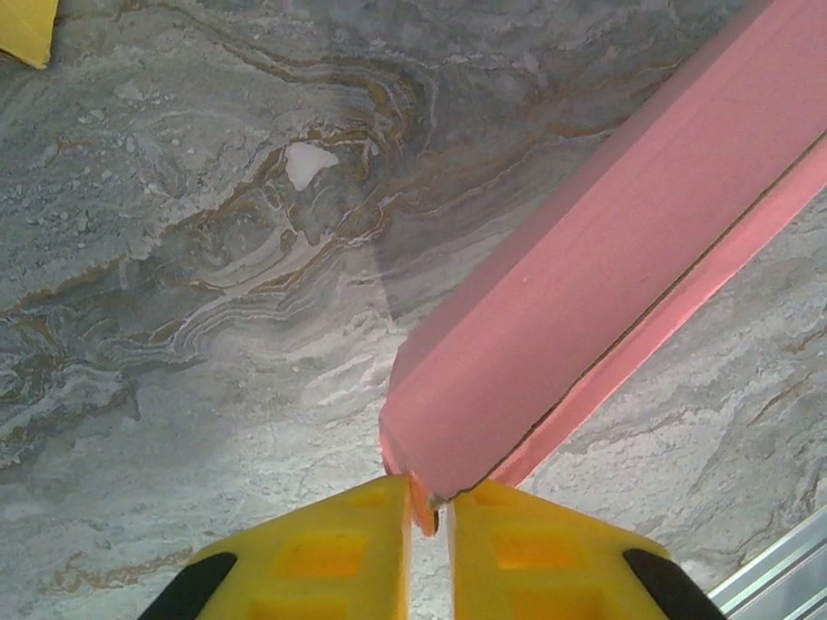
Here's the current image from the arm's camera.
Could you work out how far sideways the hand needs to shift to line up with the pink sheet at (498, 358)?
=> right by 1.3 cm
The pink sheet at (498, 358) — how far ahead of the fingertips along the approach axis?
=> 1.5 cm
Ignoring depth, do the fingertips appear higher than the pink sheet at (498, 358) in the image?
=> no
